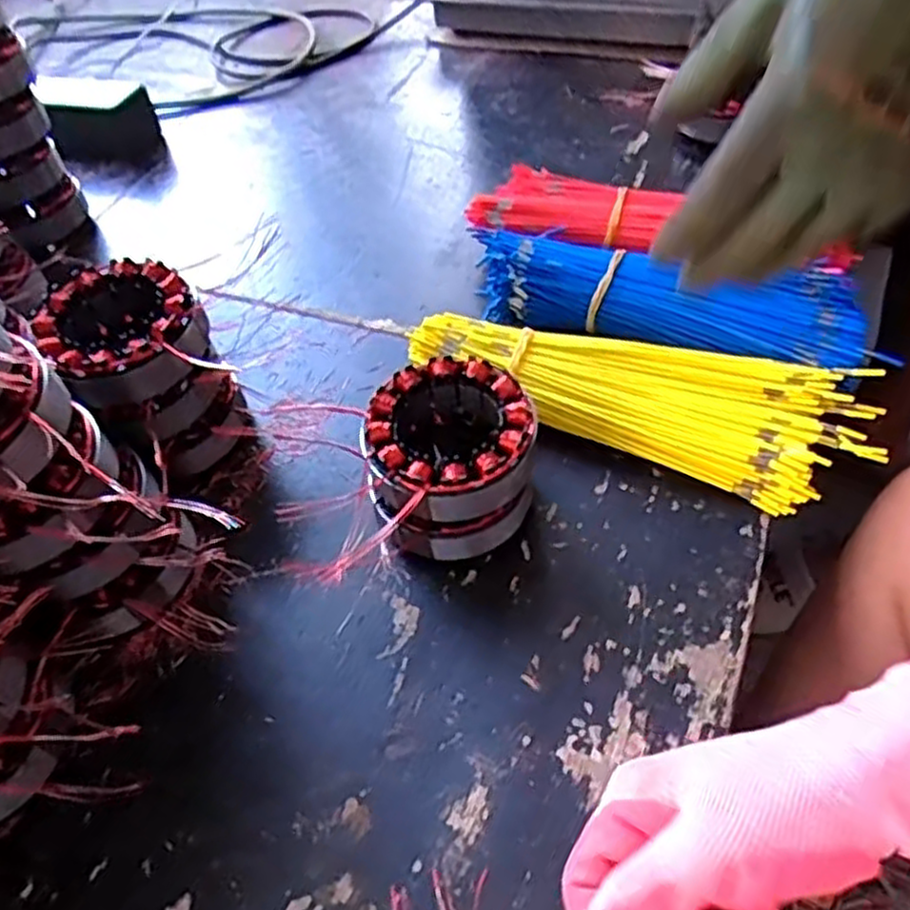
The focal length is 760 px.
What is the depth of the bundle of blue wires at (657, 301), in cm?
50.3
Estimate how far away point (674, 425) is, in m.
0.43
